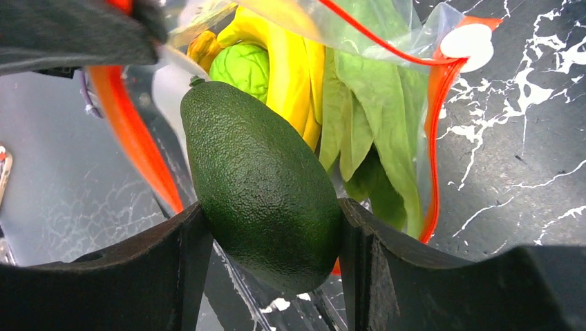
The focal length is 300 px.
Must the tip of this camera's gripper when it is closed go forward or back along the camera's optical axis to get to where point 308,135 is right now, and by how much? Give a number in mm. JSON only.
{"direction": "forward", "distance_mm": 95}

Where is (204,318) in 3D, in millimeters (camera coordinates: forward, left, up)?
(355, 106, -179)

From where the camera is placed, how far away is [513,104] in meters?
0.226

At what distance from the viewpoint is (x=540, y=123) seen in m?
0.220

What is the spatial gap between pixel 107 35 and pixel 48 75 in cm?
56.6

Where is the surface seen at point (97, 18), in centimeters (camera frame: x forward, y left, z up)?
(7.2, 4.7, 3.6)

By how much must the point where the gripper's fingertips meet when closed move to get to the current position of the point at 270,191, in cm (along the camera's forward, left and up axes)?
(-3.9, 0.0, 0.9)

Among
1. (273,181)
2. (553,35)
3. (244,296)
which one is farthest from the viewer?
(244,296)

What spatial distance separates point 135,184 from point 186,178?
0.096 metres

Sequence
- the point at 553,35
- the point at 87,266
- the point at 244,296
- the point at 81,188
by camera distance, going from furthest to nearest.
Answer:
the point at 81,188, the point at 244,296, the point at 553,35, the point at 87,266

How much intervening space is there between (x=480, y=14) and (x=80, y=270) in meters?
0.296

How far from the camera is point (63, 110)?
0.479 metres

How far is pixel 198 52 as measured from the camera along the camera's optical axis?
0.926 ft

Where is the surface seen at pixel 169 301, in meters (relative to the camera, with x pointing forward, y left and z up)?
(0.090, 0.037, -0.040)

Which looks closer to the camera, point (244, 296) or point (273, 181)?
point (273, 181)

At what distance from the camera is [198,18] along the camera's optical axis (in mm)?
87

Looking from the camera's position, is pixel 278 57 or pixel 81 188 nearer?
pixel 278 57

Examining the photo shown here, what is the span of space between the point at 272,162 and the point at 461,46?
0.080 metres

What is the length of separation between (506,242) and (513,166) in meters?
0.059

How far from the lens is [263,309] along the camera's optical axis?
323mm

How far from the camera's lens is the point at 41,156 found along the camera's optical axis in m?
0.509

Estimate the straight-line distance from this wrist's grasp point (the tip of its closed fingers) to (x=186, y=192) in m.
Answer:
0.248

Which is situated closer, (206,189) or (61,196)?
(206,189)

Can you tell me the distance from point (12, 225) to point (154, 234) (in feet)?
2.205

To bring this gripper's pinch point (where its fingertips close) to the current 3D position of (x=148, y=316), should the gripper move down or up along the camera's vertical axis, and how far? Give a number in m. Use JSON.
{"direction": "down", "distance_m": 0.021}

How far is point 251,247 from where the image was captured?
11.6cm

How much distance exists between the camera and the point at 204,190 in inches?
4.64
